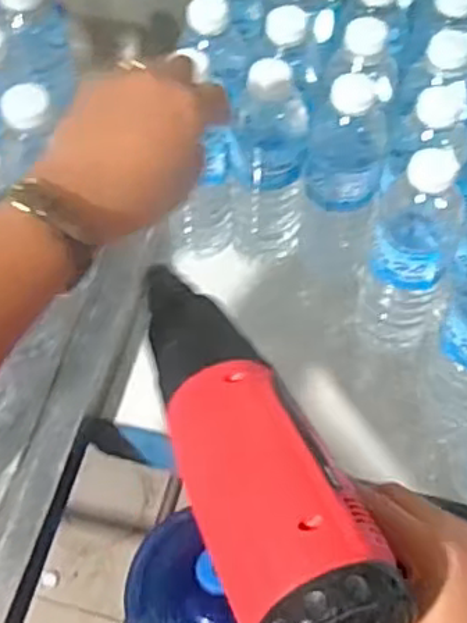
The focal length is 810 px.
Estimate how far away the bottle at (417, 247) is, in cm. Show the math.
Endpoints: (436, 148), (389, 347)
Real size ~ 15.3 cm
Apparent size = sqrt((436 - 389)**2 + (347 - 148)**2) = 204 px
Depth = focal length * real size / apparent size = 810 * 15.3 / 204 = 60.8 cm
